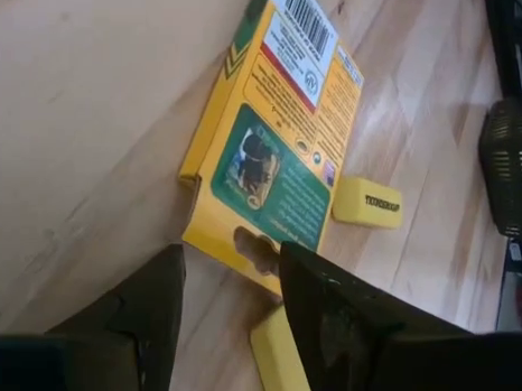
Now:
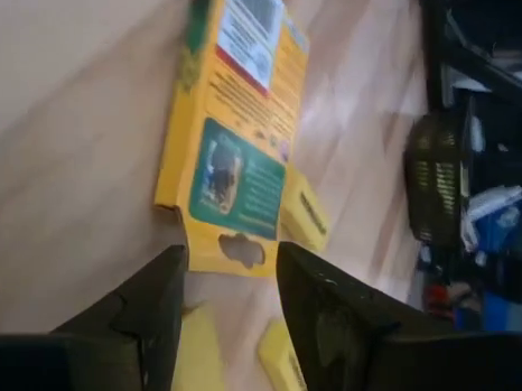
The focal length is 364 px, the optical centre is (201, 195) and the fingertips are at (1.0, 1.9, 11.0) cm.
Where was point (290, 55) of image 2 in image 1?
[342, 83]
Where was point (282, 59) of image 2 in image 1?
[333, 84]
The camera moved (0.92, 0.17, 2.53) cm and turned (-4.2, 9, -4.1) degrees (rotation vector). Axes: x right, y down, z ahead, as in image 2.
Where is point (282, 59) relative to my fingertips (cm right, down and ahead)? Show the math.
Match in image 1: (333, 84)
Lens distortion: small
Without the rotation = (333, 84) rotated by (4.2, -9, 4.1) degrees = (282, 67)
Parallax in y = 67 - 59 = 8 px, too small to triangulate
Estimated depth: about 14.1 cm
Right of the camera = (x - centre x) * depth / focal length = (282 - 201) * 14.1 / 364 = 3.1 cm
Down from the camera = (y - centre y) * depth / focal length = (59 - 195) * 14.1 / 364 = -5.3 cm
From the fingertips = (right, down, depth) - fingertips = (3.1, -5.3, 14.1) - (1.0, 1.9, 11.0) = (2.1, -7.2, 3.1) cm
Between the fingers? no
